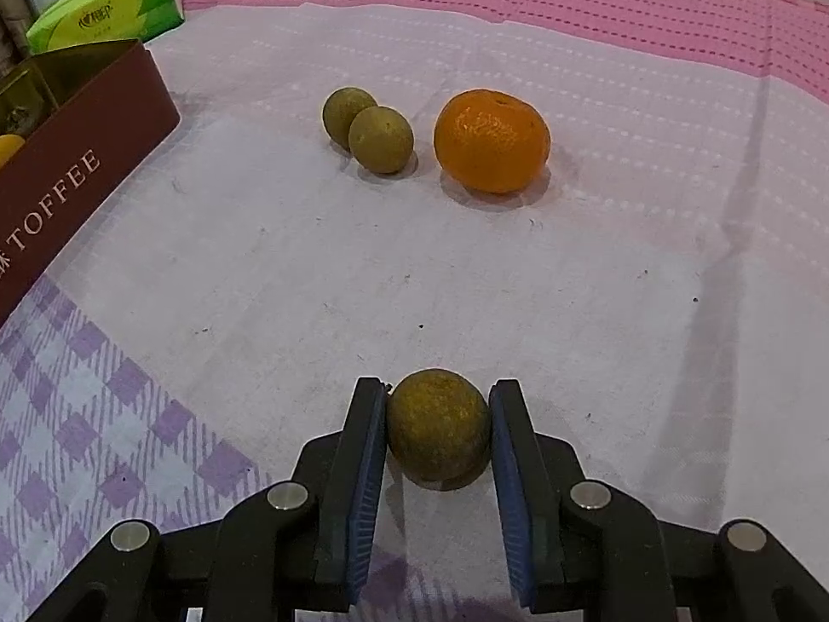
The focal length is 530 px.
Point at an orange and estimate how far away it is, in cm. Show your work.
Position in the image: (492, 141)
Edge pixels: (435, 126), (547, 161)
Size in the image = √((547 − 435)² + (161 − 126)²) = 117 px
Actual size ≈ 3.9 cm
Distance from the camera = focal length × actual size / size in the image = 530 × 3.9 / 117 = 17.7 cm
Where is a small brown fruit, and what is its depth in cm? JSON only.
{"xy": [439, 428], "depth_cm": 10.6}
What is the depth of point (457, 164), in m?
0.171
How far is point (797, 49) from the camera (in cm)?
23.1
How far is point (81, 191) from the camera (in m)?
0.207
